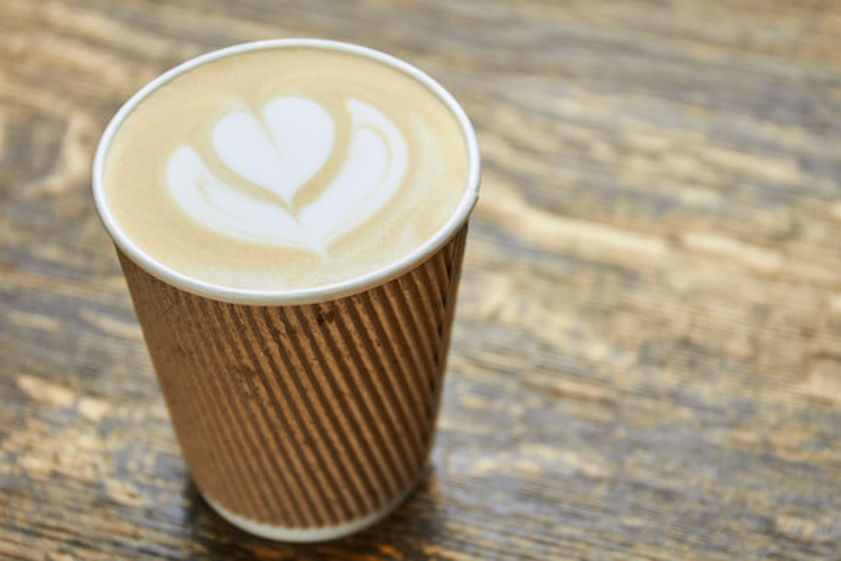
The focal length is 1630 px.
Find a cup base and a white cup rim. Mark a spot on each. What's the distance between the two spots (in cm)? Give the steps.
Cup base: at (307, 532), depth ~ 40.6 cm
White cup rim: at (301, 292), depth ~ 33.2 cm
Gap in the image plane ~ 6.0 cm
Depth gap = 40.6 - 33.2 = 7.4 cm
Straight-line distance = sqrt(gap in the image plane**2 + depth gap**2) = sqrt(6.0**2 + 7.4**2) = 9.5 cm
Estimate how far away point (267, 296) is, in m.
0.332
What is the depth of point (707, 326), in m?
0.464
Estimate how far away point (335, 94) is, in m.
0.376
